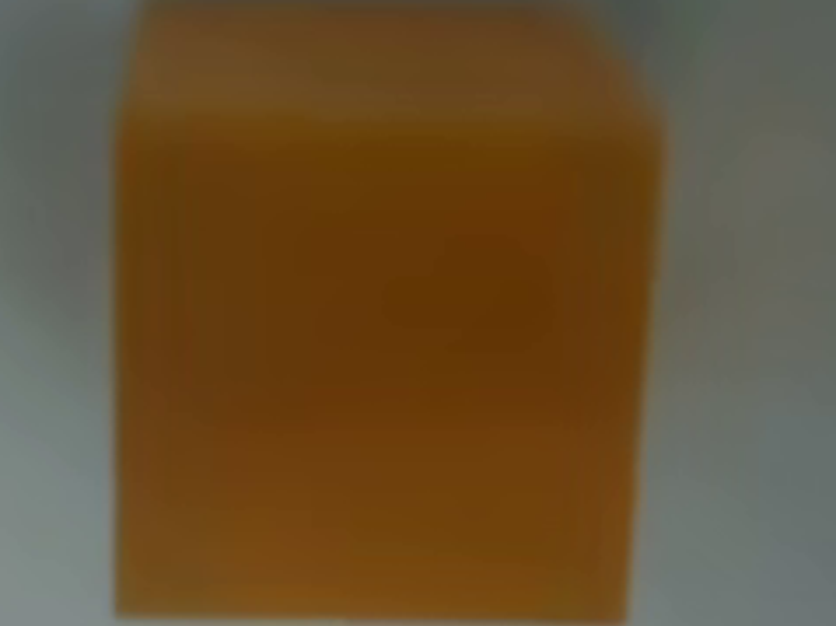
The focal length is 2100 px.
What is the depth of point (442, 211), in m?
0.147
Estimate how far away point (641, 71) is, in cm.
18.8
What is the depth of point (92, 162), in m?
0.189
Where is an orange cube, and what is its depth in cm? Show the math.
Position in the image: (386, 208)
Edges: (117, 306), (649, 315)
Apparent span = √((649 − 117)² + (315 − 306)²) = 532 px
Physical span ≈ 3.8 cm
Distance = focal length × physical span / apparent span = 2100 × 3.8 / 532 = 15.0 cm
